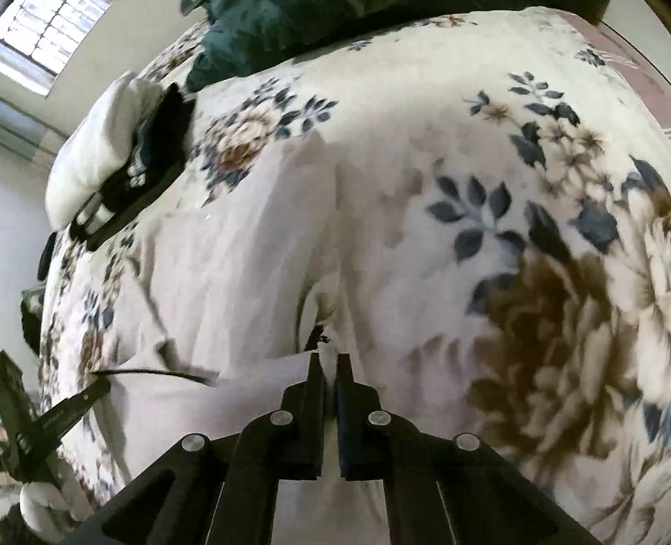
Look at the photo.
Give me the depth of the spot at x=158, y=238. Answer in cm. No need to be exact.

35 cm, roughly.

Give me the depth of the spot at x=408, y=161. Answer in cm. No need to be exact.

24 cm, roughly.

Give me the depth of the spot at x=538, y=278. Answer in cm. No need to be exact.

17 cm, roughly.

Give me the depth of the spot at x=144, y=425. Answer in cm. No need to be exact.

20 cm, roughly.

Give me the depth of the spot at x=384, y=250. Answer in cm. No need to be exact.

22 cm, roughly.

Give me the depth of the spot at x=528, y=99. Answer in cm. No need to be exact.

21 cm, roughly.

